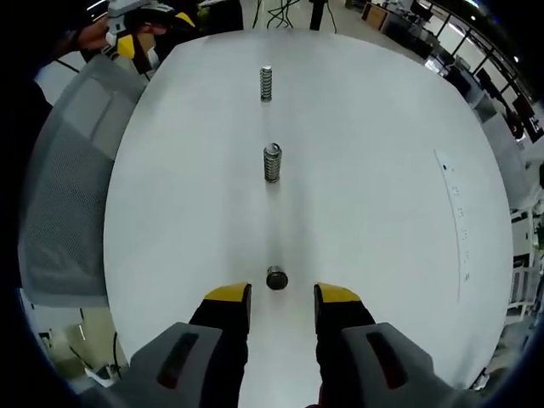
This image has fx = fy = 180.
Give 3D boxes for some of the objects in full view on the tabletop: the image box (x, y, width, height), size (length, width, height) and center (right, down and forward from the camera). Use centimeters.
- metal spring: [264, 143, 18, 40]; [1.5, 1.2, 5.8]; [0.0, -3.6, 17.2] cm

